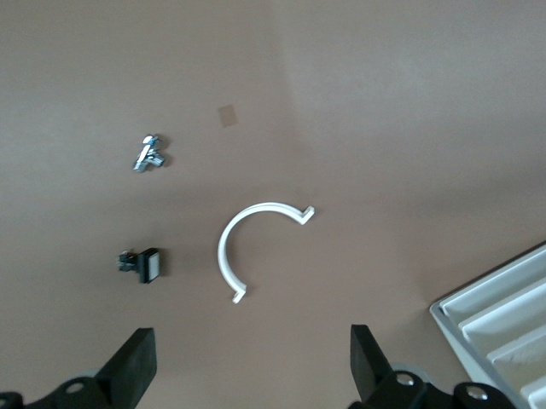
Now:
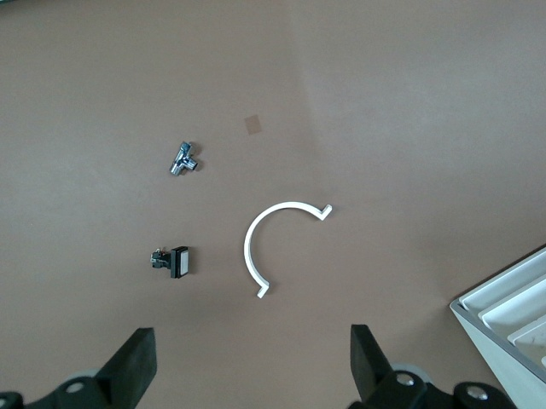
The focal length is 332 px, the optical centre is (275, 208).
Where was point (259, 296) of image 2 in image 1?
[235, 301]
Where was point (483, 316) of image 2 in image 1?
[463, 327]
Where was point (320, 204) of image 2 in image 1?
[301, 206]
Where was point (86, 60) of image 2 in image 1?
[24, 30]
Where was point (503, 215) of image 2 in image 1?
[492, 219]
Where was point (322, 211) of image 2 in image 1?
[303, 214]
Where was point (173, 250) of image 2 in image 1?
[141, 255]
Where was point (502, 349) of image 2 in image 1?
[482, 369]
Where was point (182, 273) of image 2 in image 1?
[152, 278]
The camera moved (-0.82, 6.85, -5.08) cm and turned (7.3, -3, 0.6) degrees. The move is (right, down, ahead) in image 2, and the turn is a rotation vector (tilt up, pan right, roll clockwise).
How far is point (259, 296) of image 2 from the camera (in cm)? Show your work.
In image 1: (235, 301)
Lens distortion: small
With the camera's turn undone = (235, 301) rotated by (-7.3, 3, -0.6) degrees = (252, 348)
Shift in y = 348 - 296 = 52 px
Pixels from centre = 348 - 208 = 140 px
Depth = (focal length * move down - pixels from centre * move ahead) / shift = (332 * 6.85 - 140 * (-5.08)) / 52 = (2274.2 - (-711.2)) / 52 = 2985.4 / 52 = 57.4 cm
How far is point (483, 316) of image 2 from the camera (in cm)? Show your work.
In image 1: (463, 327)
Lens distortion: small
With the camera's turn undone = (463, 327) rotated by (-7.3, 3, -0.6) degrees = (500, 380)
Shift in y = 380 - 316 = 64 px
Pixels from centre = 380 - 208 = 172 px
Depth = (focal length * move down - pixels from centre * move ahead) / shift = (332 * 6.85 - 172 * (-5.08)) / 64 = (2274.2 - (-873.76)) / 64 = 3147.96 / 64 = 49.2 cm
